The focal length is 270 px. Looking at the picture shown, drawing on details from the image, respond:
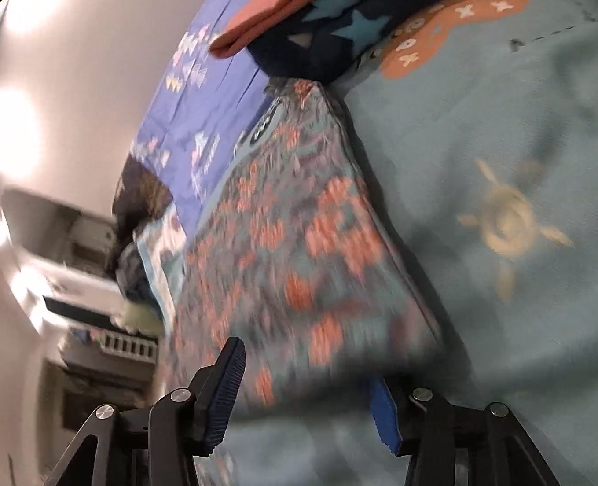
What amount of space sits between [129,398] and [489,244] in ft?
16.27

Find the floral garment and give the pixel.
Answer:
[299, 245]

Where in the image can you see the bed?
(541, 149)

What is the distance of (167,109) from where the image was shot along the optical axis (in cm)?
101.4

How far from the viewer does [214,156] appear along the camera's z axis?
81.3 centimetres

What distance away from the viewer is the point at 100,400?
2976 mm

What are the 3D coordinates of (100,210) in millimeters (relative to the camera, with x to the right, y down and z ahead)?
(-1433, -279, 1585)

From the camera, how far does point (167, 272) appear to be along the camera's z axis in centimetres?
106.3

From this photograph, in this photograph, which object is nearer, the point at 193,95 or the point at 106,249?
the point at 193,95

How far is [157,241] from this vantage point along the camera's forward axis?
1174 millimetres

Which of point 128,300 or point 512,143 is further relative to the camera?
point 128,300

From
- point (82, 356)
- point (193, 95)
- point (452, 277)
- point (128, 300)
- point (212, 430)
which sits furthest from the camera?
point (82, 356)

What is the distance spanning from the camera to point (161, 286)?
3.547ft

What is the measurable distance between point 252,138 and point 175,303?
0.85 meters

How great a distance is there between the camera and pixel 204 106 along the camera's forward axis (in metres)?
0.90

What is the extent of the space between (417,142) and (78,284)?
3382 millimetres

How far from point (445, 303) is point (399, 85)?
0.451 ft

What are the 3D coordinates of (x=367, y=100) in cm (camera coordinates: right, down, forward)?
(4.7, -10.2, 16.8)

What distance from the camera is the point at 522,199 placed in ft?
0.23
